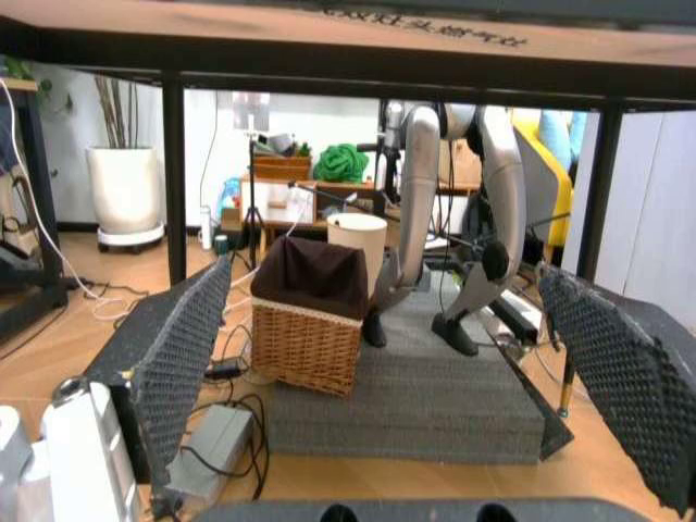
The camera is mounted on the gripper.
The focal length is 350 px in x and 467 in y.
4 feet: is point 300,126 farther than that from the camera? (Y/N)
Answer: Y.
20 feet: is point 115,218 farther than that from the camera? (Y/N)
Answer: N.
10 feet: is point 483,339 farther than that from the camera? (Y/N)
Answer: N.
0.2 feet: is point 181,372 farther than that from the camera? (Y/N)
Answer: Y.
